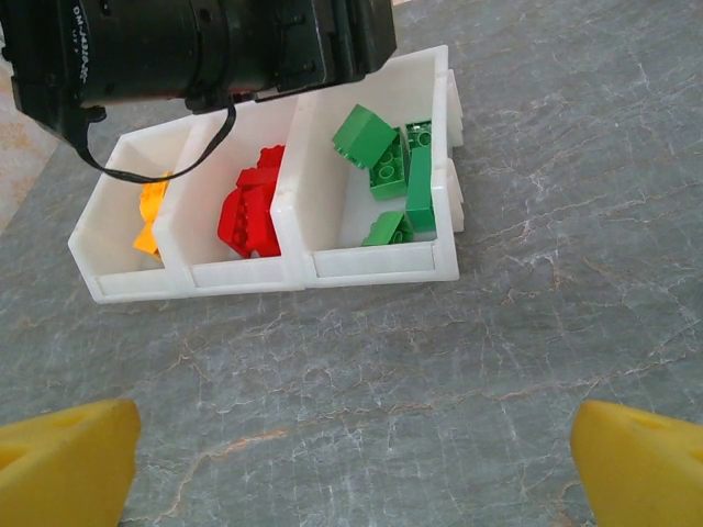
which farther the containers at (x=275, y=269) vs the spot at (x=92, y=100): containers at (x=275, y=269)
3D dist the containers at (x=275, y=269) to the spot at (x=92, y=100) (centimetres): 19.5
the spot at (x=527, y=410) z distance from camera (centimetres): 26.3
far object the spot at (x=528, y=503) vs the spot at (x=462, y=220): spot at (x=462, y=220)
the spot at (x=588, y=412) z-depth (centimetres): 8.9
